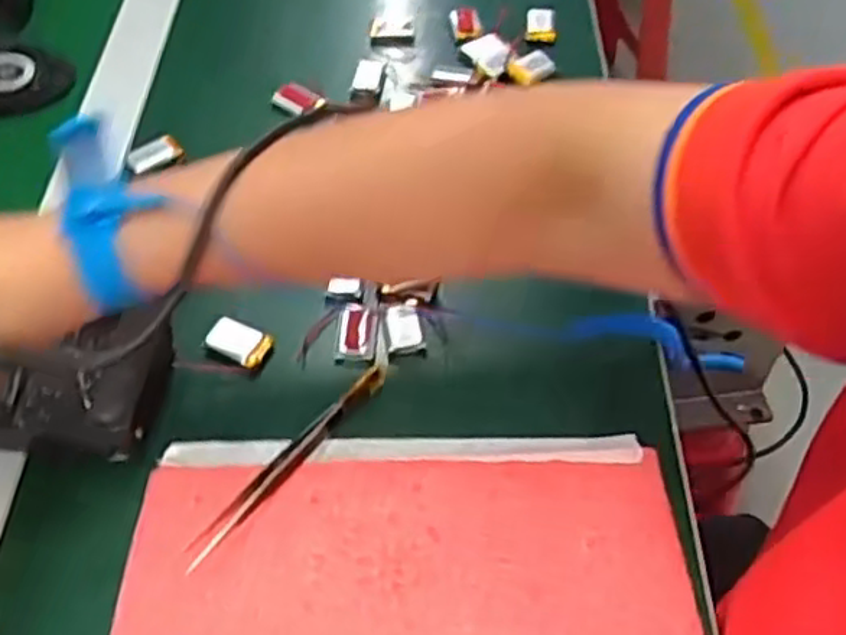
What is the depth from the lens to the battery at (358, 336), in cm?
42.4
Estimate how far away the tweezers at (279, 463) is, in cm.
37.7
